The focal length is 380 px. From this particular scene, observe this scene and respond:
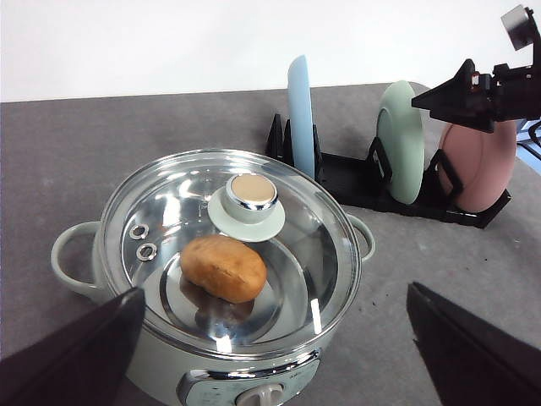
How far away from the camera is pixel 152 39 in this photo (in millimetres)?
682

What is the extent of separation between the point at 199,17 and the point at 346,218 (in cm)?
50.2

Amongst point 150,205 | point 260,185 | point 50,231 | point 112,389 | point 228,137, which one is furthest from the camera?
point 228,137

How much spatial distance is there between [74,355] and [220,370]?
224 millimetres

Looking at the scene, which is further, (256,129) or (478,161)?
(256,129)

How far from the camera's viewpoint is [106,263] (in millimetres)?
311

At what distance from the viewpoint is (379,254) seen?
0.591 metres

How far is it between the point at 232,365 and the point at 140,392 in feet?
0.486

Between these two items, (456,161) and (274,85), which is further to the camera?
(274,85)

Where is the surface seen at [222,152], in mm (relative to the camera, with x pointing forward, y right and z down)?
(436, -67, -56)

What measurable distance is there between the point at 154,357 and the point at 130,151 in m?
0.402

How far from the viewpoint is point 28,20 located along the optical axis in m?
0.573

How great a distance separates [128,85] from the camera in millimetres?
717

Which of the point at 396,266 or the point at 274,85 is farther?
the point at 274,85

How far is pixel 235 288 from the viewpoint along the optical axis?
15.06 inches

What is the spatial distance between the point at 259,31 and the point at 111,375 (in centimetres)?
77.7

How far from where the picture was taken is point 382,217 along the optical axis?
655mm

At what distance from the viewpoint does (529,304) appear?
0.591 metres

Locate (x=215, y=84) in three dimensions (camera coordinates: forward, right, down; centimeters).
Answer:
(80.6, -13.7, -24.7)

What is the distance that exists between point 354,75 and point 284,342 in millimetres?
817

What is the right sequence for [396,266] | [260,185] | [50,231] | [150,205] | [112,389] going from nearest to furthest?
[112,389] → [260,185] → [150,205] → [50,231] → [396,266]

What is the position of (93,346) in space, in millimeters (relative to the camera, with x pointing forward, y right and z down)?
(92, -45, 35)

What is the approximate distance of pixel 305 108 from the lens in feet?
1.660
